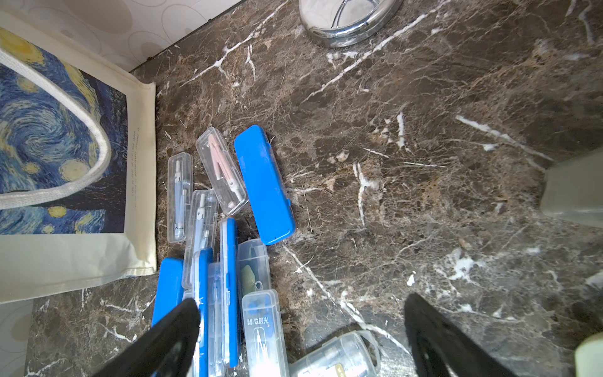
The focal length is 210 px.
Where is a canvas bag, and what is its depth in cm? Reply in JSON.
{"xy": [78, 142], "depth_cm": 28.6}
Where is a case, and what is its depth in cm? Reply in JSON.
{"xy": [181, 161], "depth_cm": 36.3}
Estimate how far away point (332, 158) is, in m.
0.27
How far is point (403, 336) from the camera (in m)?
0.21
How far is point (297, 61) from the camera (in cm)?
31.3
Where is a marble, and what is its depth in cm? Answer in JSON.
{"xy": [419, 126], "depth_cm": 23.4}
